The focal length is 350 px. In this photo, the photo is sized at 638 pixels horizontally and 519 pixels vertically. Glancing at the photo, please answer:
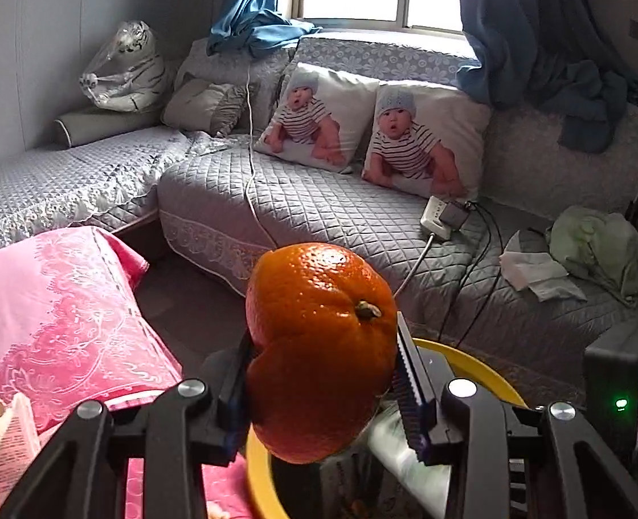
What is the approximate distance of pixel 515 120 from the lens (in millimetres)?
949

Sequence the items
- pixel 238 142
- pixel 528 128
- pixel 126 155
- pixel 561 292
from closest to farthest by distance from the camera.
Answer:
pixel 561 292
pixel 528 128
pixel 126 155
pixel 238 142

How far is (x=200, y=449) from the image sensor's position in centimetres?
6.6

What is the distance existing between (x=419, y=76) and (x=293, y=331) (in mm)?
1289

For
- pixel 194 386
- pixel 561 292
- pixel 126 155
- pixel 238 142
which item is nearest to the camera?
pixel 194 386

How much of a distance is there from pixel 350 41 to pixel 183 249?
105.5cm

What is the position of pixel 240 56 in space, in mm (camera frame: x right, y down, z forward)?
(-396, -989, 1489)

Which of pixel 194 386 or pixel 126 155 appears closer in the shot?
pixel 194 386

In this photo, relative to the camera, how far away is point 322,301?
89 millimetres

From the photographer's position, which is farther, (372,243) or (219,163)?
(219,163)

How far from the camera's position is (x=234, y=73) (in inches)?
58.34

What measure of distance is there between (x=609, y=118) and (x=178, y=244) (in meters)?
1.492

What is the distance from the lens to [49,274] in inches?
14.18

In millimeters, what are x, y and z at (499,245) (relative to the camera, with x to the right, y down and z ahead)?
(434, -27, 763)

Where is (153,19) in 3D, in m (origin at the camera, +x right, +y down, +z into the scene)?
(-1.022, -1.420, 1.569)

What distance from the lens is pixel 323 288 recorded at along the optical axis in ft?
0.301

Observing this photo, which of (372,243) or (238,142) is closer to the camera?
(372,243)

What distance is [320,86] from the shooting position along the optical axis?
1.154 m

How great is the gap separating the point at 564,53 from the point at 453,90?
1.662 ft

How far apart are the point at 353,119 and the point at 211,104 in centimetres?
71.7

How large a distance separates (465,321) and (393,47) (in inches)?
42.59

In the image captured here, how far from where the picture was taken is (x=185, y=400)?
0.240 ft

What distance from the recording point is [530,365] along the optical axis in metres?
0.594
